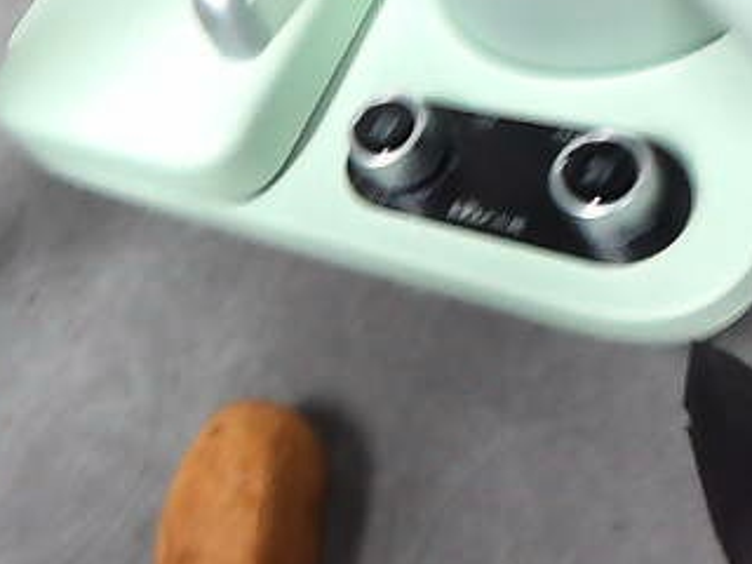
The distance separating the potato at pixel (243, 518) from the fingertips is 26.1 centimetres.
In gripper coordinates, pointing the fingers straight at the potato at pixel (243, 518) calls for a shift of 3.1 centimetres to the left and 18.2 centimetres down.
